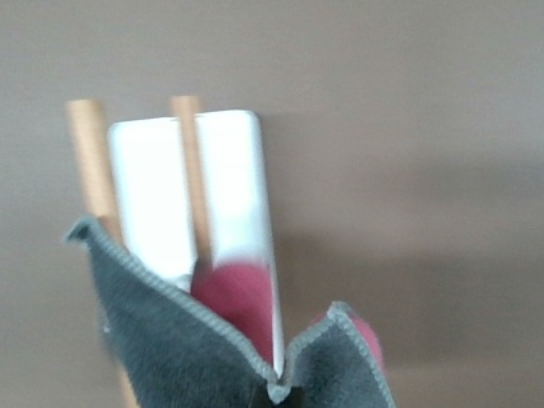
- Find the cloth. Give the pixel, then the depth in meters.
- (192, 356), 0.202 m
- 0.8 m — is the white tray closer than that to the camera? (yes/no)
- Yes.
